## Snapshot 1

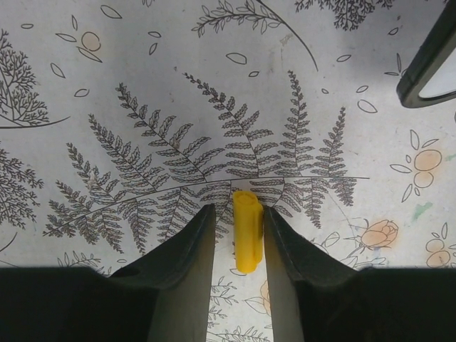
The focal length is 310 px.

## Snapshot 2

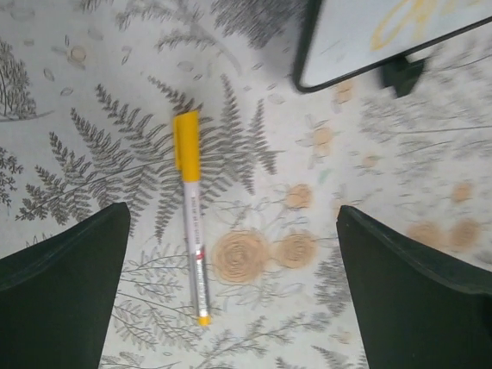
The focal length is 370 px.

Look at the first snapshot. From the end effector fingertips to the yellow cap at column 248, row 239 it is 0.5 inches.
